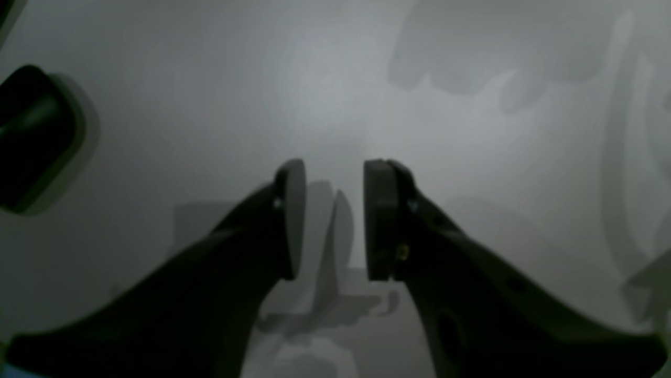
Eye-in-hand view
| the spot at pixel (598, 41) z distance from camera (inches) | 5.9 |
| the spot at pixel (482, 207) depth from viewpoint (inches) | 6.5 |
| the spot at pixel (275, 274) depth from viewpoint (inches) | 3.9 |
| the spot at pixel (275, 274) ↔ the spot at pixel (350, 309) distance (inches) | 4.0 |
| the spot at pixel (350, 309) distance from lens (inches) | 7.3 |
